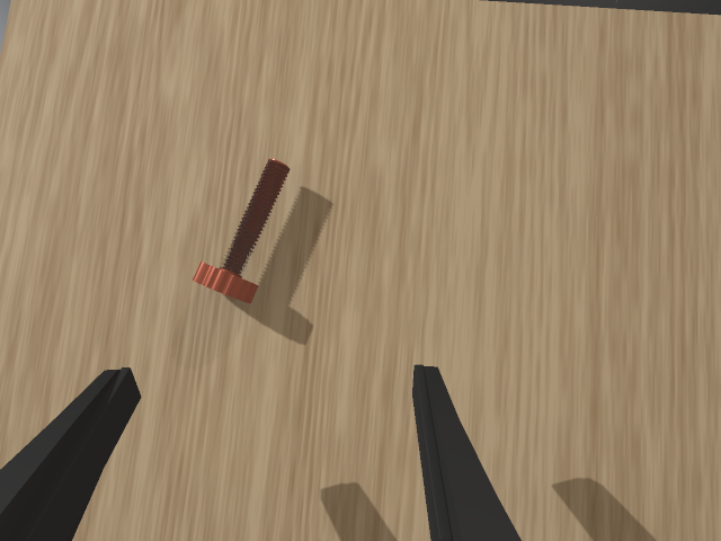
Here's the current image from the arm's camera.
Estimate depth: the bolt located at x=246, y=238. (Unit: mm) 144 mm
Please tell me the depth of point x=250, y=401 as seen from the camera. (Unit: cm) 15.0 cm
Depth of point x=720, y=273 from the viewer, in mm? 151 mm
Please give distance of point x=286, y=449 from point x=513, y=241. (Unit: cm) 10.1 cm
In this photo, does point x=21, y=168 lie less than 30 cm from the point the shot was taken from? Yes
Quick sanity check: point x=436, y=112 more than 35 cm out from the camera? No
